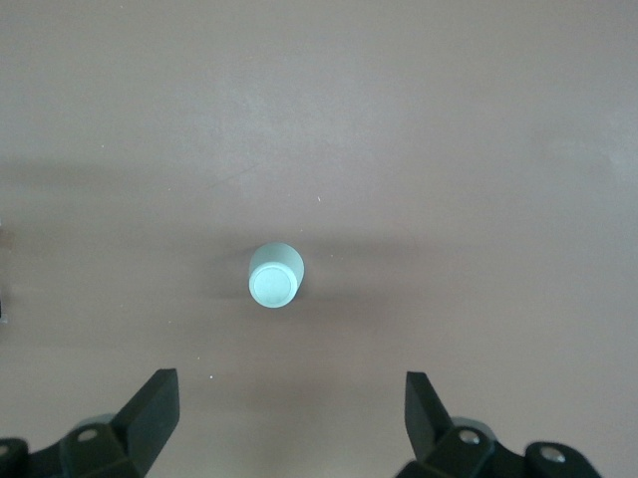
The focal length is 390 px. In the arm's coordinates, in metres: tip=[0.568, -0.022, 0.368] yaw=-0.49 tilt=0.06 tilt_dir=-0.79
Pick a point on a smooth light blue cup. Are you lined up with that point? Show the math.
Smooth light blue cup: at (275, 263)
Where the gripper would land: (296, 249)
Gap right in the picture ≈ -0.024 m
Gap up in the picture ≈ -0.004 m
Picture right, in the arm's axes = (cos(yaw), sin(yaw)) = (cos(-0.49), sin(-0.49)) = (0.882, -0.471)
Picture up, in the arm's axes = (-sin(yaw), cos(yaw)) = (0.471, 0.882)
Move = gap right × picture right + gap up × picture up = -0.024 × (0.882, -0.471) + (-0.004) × (0.471, 0.882) = (-0.023, 0.008) m
New position = tip + move = (0.568, -0.022) + (-0.023, 0.008) = (0.545, -0.014) m
Distance to move = √((-0.023)² + 0.008²) = 0.024 m
Lined up (within 0.02 m)? 0.024 ≥ 0.02, so no
